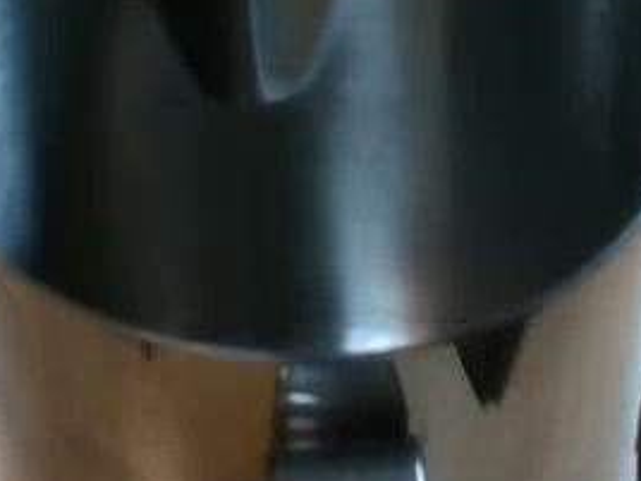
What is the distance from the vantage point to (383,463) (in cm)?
12.1

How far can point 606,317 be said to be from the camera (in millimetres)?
136

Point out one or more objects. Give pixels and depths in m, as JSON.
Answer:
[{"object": "mug", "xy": [190, 424], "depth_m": 0.125}]

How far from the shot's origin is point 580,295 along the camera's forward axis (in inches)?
5.03

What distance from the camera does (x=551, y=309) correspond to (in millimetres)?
126

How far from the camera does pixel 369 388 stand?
11.9 centimetres

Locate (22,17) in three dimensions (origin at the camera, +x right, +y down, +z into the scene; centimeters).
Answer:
(-3.2, -2.4, 15.4)

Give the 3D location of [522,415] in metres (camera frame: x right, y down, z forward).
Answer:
(0.018, 0.016, 0.133)

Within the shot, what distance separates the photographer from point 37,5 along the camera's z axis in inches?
6.13

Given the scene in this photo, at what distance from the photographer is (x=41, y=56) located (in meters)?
0.154

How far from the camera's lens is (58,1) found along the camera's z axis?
0.516 feet
